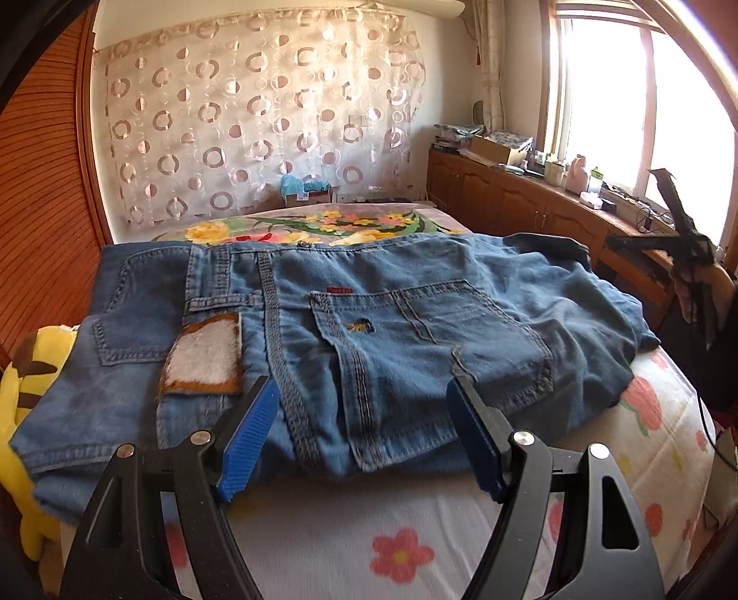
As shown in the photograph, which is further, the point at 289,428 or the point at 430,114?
the point at 430,114

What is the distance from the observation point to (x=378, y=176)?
6.210 feet

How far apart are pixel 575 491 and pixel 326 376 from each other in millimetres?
122

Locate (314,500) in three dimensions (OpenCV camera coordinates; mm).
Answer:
(-28, 107, 134)

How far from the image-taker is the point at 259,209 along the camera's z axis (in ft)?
5.72

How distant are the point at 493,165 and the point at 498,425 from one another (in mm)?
1798

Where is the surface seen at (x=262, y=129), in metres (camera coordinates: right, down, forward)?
(-0.631, -1.136, 1.438)

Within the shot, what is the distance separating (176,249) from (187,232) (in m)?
0.97

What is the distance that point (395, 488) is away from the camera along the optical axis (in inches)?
5.57

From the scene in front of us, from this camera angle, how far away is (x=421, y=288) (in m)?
0.23

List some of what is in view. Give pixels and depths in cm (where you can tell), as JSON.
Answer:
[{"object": "white flowered sheet", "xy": [415, 530], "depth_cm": 12.0}, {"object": "yellow plush toy", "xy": [27, 379]}]

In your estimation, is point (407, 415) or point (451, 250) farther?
point (451, 250)

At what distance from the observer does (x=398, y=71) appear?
1.43 meters

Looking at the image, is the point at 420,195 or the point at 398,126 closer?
the point at 398,126

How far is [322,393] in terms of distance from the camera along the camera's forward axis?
13.6 cm

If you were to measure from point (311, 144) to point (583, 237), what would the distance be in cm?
168.3

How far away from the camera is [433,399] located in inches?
5.77

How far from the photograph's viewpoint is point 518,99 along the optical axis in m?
1.35
